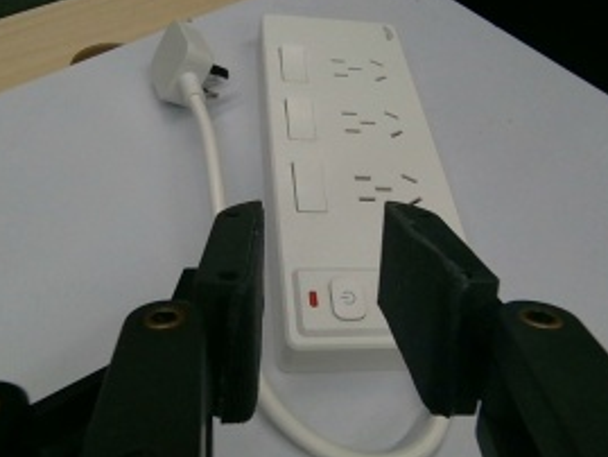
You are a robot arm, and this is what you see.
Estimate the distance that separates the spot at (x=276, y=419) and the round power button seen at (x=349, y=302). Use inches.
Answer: Around 2.0 in
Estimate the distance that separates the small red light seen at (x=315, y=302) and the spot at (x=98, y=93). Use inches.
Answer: Around 7.1 in
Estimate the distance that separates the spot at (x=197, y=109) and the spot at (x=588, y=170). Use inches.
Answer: Around 9.2 in
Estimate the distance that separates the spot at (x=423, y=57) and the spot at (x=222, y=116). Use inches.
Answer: Around 6.1 in
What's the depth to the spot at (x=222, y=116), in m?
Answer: Around 0.276 m
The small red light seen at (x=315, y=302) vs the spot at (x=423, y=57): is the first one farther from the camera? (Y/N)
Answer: N
